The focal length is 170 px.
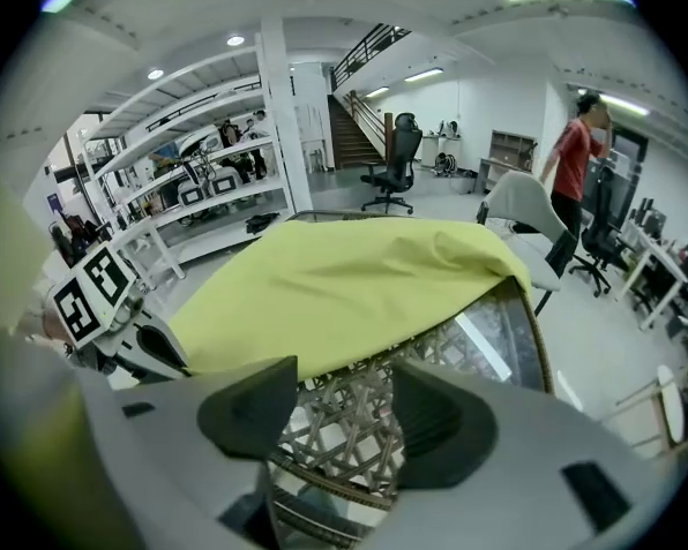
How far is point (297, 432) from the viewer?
14.7 centimetres

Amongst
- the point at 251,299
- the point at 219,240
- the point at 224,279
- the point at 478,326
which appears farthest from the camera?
the point at 219,240

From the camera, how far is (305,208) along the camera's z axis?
2.10 meters

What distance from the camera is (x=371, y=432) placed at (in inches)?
5.63

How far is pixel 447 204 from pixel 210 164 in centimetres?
294.7

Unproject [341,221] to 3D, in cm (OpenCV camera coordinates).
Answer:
(-0.8, -15.0, 47.9)

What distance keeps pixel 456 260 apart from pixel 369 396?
25.6 centimetres

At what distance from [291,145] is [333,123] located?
7.266 ft

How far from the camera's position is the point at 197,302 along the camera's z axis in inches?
11.10

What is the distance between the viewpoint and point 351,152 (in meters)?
3.82

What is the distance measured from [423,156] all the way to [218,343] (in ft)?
15.87

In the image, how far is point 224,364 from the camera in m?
0.20

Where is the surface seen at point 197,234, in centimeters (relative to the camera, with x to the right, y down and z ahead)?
(-194.9, -54.9, 189.3)

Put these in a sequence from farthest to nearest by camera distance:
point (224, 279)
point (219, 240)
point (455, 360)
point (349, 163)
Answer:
point (349, 163)
point (219, 240)
point (224, 279)
point (455, 360)

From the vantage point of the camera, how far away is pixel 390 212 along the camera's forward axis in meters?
2.11

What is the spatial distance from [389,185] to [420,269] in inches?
73.06

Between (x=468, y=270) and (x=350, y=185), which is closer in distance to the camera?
(x=468, y=270)

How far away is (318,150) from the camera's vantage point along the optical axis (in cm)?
338.9

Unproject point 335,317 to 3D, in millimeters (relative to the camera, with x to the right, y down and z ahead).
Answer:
(-13, 62, 246)

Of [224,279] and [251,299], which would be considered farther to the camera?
[224,279]

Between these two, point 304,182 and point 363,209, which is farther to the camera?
point 363,209

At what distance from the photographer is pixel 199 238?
1.80m

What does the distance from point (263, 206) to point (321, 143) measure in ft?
7.95
